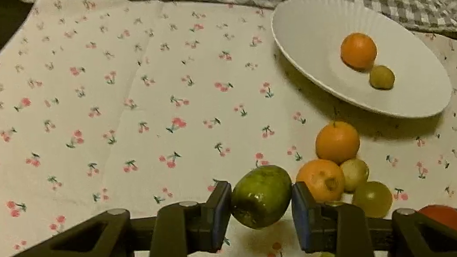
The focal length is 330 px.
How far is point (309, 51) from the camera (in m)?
0.35
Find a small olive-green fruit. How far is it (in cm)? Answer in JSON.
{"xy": [381, 76], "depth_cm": 33.6}
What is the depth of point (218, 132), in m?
0.27
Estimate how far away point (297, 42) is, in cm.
34.1
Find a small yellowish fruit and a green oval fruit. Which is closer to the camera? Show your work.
Small yellowish fruit: at (355, 174), depth ~ 23.9 cm
Green oval fruit: at (261, 196), depth ~ 14.1 cm
Depths: 14.1 < 23.9
Closer: green oval fruit
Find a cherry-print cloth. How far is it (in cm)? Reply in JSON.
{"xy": [112, 101], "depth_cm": 27.3}
